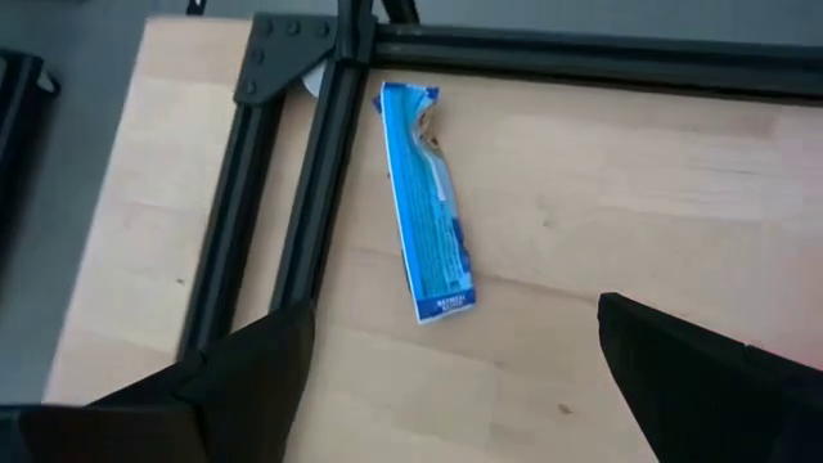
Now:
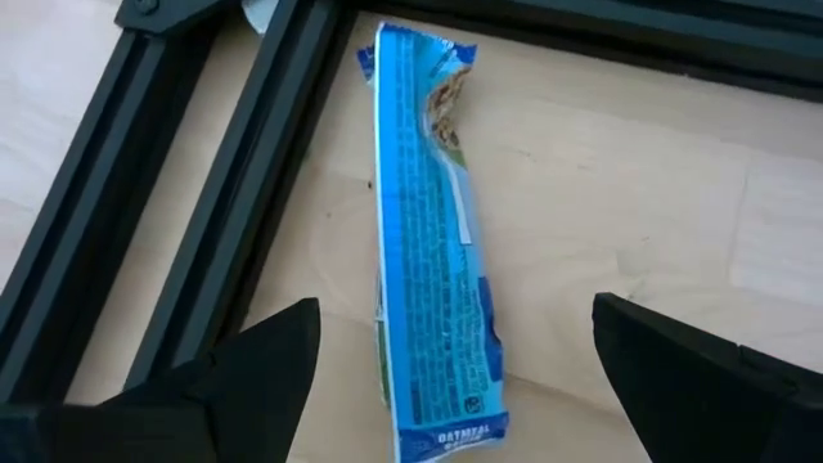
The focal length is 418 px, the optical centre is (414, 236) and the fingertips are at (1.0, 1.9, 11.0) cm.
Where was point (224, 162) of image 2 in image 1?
[307, 173]
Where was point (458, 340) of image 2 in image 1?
[443, 253]
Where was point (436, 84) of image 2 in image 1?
[418, 113]
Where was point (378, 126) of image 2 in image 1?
[387, 143]
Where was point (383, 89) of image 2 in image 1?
[388, 122]
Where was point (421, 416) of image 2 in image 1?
[427, 292]
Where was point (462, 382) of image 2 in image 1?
[447, 274]
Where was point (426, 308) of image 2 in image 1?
[424, 236]
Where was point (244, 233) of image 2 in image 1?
[323, 210]
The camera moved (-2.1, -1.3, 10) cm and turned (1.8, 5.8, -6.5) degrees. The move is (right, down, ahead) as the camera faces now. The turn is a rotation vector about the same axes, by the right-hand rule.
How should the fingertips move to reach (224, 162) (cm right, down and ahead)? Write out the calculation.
Match in image 1: (307, 173)
Lens distortion: small
Corrected for the turn = (307, 173) rotated by (-1.8, -5.8, 6.5) degrees = (269, 170)
Shift in x = 269 − 224 = 45 px
Pixels from centre = 269 − 414 = -145 px
Depth = (focal length × move right − pixels from centre × move ahead) / shift = (418 × (-2.1) − (-145) × 10) / 45 = (-877.8 − (-1450)) / 45 = 572.2 / 45 = 12.7 cm
Right of the camera = (x − centre x) × depth / focal length = (224 − 414) × 12.7 / 418 = -5.8 cm
Down from the camera = (y − centre y) × depth / focal length = (162 − 236) × 12.7 / 418 = -2.2 cm
Offset = (right, down, depth) − fingertips = (-5.8, -2.2, 12.7) − (1.0, 1.9, 11.0) = (-6.8, -4.1, 1.7) cm
Between the fingers? no
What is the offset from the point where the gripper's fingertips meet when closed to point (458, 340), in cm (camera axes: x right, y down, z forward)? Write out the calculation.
Match in image 1: (443, 253)
Lens distortion: small
Corrected for the turn = (443, 253) rotated by (-1.8, -5.8, 6.5) degrees = (398, 267)
Shift in y = 267 − 340 = -73 px
Pixels from centre = 267 − 236 = 31 px
Depth = (focal length × move down − pixels from centre × move ahead) / shift = (418 × (-1.3) − 31 × 10) / (-73) = (-543.4 − 310) / (-73) = -853.4 / (-73) = 11.7 cm
Right of the camera = (x − centre x) × depth / focal length = (458 − 414) × 11.7 / 418 = 1.2 cm
Down from the camera = (y − centre y) × depth / focal length = (340 − 236) × 11.7 / 418 = 2.9 cm
Offset = (right, down, depth) − fingertips = (1.2, 2.9, 11.7) − (1.0, 1.9, 11.0) = (0.2, 1.0, 0.7) cm
Between the fingers? maybe
